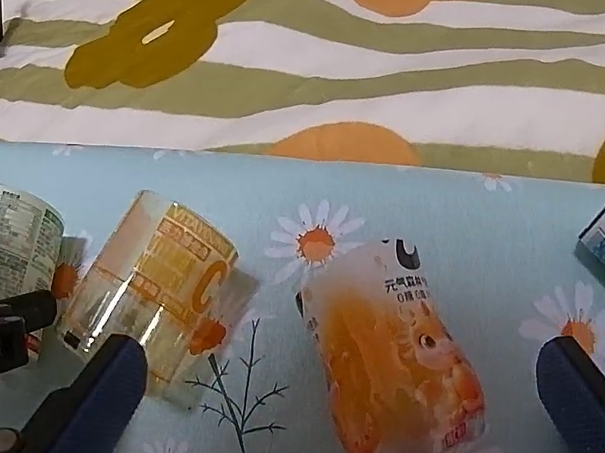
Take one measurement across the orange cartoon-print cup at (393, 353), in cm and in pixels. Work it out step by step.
Physical size ≈ 5.1 cm
Edge pixels: (327, 385), (446, 329)
Size in the image = sqrt((446 - 327)^2 + (385 - 329)^2) = 132 px
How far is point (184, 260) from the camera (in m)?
0.190
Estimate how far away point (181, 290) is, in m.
0.188
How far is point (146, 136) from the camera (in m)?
0.502
